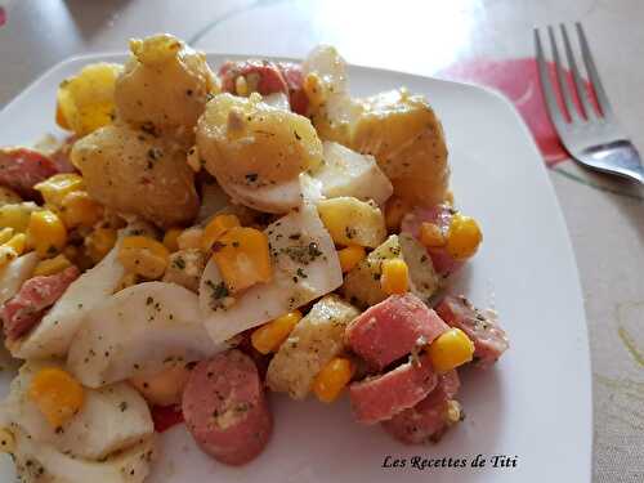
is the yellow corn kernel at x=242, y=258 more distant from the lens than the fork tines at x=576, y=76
No

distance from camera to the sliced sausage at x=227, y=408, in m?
About 0.27 m from the camera.

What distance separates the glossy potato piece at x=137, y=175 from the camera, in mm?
Looks like 294 mm.

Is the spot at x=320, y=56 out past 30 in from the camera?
No

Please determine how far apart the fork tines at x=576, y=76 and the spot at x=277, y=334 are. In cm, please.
My estimate is 18 cm.

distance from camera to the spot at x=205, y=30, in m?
Looks like 0.48 m.

